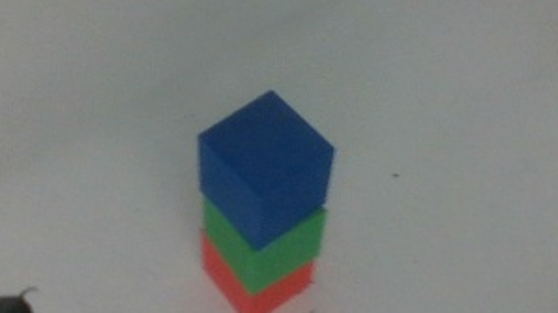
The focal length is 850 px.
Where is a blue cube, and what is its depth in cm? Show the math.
Pixel: (264, 152)
Endpoints: (224, 121), (307, 214)
Size in the image = √((307 - 224)² + (214 - 121)²) = 125 px
Physical size ≈ 6.7 cm
Distance = focal length × physical size / size in the image = 850 × 6.7 / 125 = 45.6 cm
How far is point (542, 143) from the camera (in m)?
0.613
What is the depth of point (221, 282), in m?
0.523
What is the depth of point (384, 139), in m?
0.612
